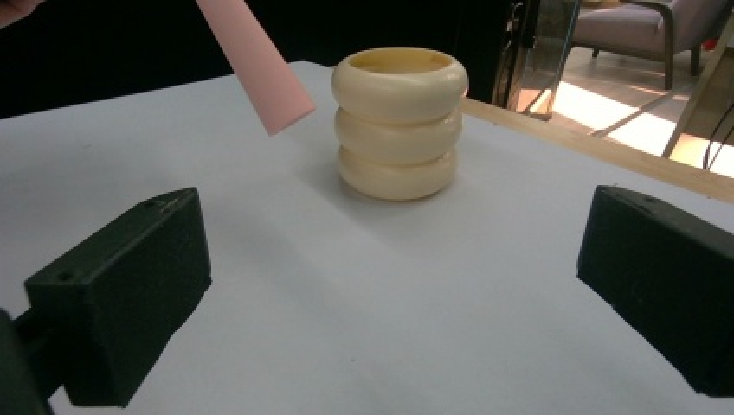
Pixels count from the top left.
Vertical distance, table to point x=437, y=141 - 2 inches
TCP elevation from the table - 4 inches
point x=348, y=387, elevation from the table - 0 inches
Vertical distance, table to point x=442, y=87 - 4 inches
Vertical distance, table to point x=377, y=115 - 3 inches
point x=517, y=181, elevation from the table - 0 inches
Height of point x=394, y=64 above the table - 3 inches
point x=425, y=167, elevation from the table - 1 inch
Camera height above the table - 7 inches
